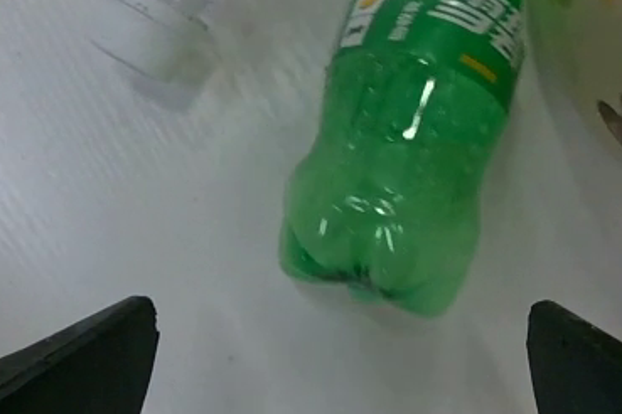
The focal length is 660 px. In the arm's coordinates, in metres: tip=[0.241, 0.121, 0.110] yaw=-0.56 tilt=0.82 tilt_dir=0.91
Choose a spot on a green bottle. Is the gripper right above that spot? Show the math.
Green bottle: at (385, 191)
Going straight down, the gripper lands at: (329, 284)
Offset right in the picture: about 0.016 m
Offset up in the picture: about 0.028 m
Picture right, in the arm's axes = (cos(yaw), sin(yaw)) = (cos(-0.56), sin(-0.56)) = (0.847, -0.531)
Picture up, in the arm's axes = (-sin(yaw), cos(yaw)) = (0.531, 0.847)
Move = offset right * picture right + offset up * picture up = 0.016 * (0.847, -0.531) + 0.028 * (0.531, 0.847) = (0.028, 0.015) m
Target = tip + move = (0.241, 0.121) + (0.028, 0.015) = (0.269, 0.136) m
Distance to move = sqrt(0.028^2 + 0.015^2) = 0.032 m
Lined up (within 0.02 m)? 0.032 >= 0.02, so no
